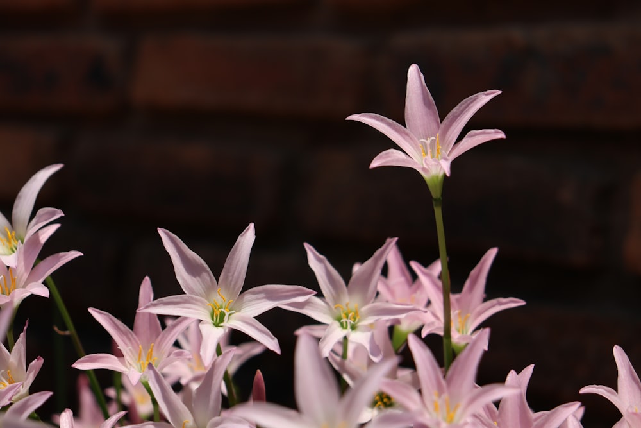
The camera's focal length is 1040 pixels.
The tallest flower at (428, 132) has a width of 0.070 metres.
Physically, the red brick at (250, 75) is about 0.208 metres in length.
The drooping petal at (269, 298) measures 0.011 metres across.
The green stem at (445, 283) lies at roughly 0.456 metres from the camera.
